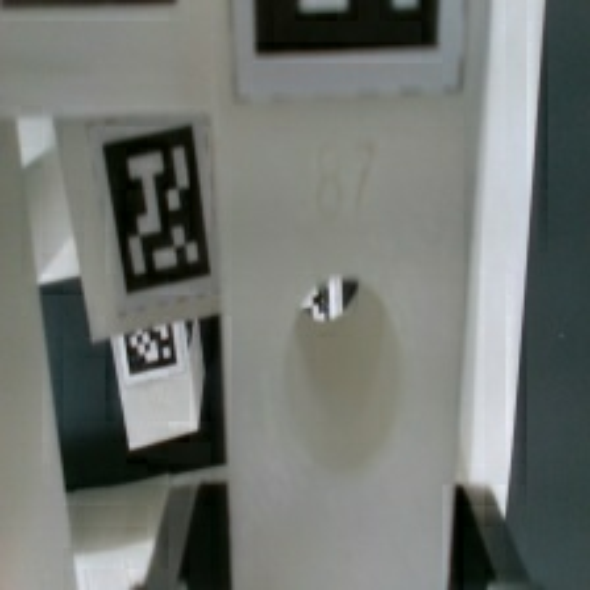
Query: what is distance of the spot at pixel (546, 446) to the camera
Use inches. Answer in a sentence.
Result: It's about 9.2 in away.
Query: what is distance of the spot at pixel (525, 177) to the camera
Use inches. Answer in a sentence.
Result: It's about 6.4 in away.
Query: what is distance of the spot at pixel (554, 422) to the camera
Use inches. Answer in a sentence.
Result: It's about 9.0 in away.
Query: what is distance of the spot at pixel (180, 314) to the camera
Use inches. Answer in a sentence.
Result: It's about 3.7 in away.
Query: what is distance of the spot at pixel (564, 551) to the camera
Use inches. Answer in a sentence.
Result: It's about 9.8 in away.
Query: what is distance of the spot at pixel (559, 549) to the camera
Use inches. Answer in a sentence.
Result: It's about 9.8 in away.
